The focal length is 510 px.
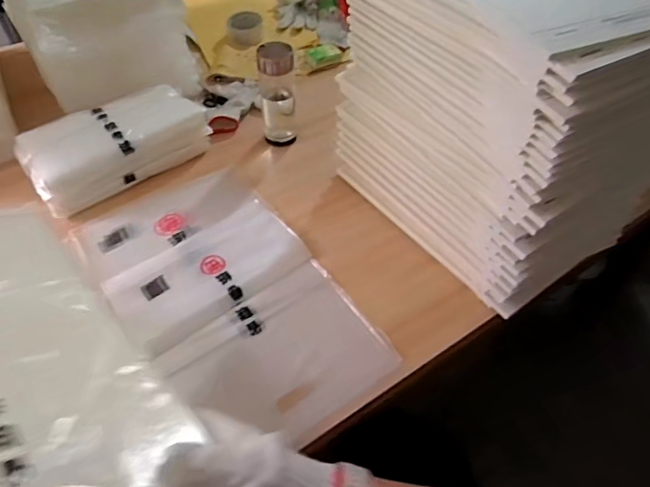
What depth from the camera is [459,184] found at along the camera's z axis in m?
0.65

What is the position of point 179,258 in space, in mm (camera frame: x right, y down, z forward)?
(-226, 21, 785)

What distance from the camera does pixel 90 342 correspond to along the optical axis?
0.46 m

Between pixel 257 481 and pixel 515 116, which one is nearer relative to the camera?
pixel 257 481

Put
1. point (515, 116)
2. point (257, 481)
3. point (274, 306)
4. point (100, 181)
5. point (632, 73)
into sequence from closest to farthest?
point (257, 481) → point (515, 116) → point (632, 73) → point (274, 306) → point (100, 181)

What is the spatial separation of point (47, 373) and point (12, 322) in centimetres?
6.6

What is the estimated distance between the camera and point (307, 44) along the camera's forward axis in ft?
3.90

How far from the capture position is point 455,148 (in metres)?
0.62

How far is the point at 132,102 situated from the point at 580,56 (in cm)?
75.9

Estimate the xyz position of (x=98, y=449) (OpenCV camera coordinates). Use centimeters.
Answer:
(-16.5, 14.7, 37.9)

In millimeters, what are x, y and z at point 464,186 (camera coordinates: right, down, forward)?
(174, -74, 642)

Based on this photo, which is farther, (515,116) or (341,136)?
(341,136)

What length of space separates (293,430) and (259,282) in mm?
210

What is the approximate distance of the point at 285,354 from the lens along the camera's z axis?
69.5 cm

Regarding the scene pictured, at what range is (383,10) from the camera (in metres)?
0.62

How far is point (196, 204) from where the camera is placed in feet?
2.81

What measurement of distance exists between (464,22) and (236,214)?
469 millimetres

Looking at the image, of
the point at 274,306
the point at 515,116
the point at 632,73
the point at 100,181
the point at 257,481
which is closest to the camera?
the point at 257,481

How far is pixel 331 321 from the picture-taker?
72.1 cm

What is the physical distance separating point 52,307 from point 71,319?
22mm

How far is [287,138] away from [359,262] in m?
0.32

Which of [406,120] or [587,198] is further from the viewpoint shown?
[587,198]

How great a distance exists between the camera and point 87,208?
85.0cm
